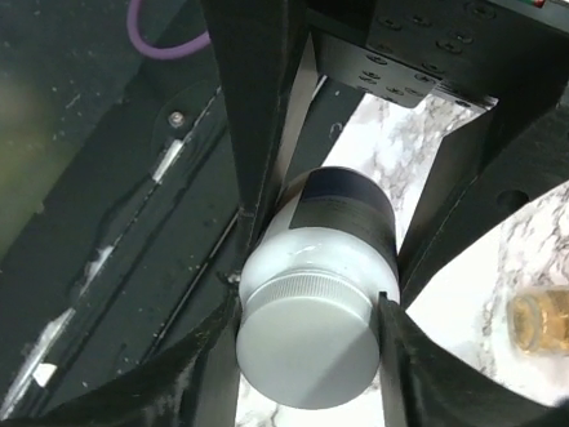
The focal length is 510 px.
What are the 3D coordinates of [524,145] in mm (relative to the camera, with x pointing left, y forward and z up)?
(-53, 109, 15)

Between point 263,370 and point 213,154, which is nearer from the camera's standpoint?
point 263,370

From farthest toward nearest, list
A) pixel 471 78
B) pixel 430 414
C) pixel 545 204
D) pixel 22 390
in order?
pixel 545 204 → pixel 22 390 → pixel 471 78 → pixel 430 414

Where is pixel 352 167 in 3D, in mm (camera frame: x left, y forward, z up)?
(-54, 396, 36)

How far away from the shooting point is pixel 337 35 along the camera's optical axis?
0.461 feet

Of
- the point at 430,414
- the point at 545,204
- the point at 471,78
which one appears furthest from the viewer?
the point at 545,204

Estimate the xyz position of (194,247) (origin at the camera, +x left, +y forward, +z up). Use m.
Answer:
(0.066, 0.382, -0.025)

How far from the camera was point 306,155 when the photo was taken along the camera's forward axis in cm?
40.0

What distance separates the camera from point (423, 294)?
1.218 ft

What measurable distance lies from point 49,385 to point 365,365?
0.301 meters

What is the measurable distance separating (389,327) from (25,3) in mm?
428

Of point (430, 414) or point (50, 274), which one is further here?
point (50, 274)

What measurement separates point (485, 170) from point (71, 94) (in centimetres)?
36.3

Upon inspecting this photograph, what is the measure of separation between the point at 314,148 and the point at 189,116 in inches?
3.90

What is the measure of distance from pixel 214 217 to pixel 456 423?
337 millimetres

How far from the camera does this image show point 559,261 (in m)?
0.378

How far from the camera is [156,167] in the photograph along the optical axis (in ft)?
1.285

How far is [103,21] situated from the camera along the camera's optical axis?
0.422m

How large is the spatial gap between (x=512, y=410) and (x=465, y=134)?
0.109 meters

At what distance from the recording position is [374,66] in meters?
0.154

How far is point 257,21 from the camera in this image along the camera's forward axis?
0.350 feet

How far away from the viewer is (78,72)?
1.350 feet

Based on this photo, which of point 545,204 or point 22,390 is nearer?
point 22,390
